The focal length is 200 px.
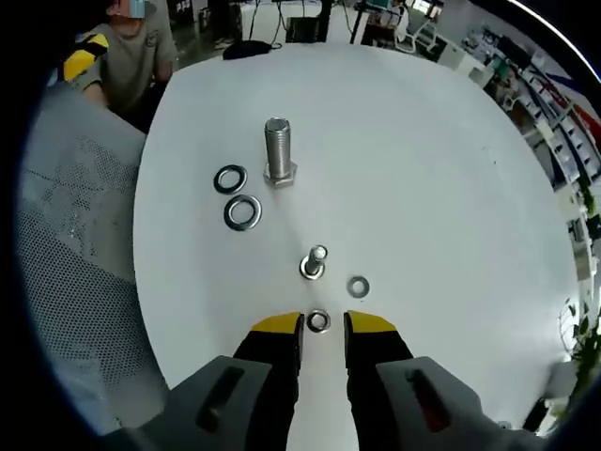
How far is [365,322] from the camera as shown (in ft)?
0.30

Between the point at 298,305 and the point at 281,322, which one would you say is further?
the point at 298,305

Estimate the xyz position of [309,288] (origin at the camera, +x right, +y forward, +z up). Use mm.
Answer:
(-6, 154, -51)

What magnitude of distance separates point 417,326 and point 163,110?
0.47m

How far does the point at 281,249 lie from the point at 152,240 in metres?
0.14

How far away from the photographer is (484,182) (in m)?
0.23

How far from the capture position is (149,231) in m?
0.15

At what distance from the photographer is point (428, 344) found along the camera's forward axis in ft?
0.47

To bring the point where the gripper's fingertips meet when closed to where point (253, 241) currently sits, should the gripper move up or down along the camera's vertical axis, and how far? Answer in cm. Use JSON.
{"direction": "up", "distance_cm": 4.1}

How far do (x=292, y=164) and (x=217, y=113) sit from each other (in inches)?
6.18

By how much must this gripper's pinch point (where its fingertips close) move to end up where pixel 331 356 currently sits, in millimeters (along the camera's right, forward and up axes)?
(0, 6, -50)

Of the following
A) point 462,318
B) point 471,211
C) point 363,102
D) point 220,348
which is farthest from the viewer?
point 363,102

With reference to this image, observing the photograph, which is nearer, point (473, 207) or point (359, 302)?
point (359, 302)

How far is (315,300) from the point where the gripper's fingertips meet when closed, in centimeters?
2.6

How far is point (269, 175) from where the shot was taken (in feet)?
0.58

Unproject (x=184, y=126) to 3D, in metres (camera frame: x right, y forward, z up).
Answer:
(-0.186, 0.208, 0.139)

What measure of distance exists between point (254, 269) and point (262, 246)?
0.066 feet

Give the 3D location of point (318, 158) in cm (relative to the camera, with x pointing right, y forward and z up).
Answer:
(0.2, 20.2, 7.1)

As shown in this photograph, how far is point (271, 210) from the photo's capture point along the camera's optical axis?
17.5cm

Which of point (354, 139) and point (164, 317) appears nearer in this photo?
point (164, 317)

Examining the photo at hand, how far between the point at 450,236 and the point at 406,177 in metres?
0.09

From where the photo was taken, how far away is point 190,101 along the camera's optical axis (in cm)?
23.1

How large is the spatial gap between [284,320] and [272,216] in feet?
0.33

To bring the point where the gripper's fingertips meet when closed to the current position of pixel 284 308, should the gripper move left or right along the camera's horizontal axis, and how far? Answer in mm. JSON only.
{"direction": "left", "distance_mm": 37}

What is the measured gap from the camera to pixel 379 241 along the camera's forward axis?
0.17 m

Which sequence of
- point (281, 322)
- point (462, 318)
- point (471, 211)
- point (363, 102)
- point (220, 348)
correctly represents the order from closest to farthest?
point (281, 322)
point (220, 348)
point (462, 318)
point (471, 211)
point (363, 102)

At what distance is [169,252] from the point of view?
14.9 centimetres
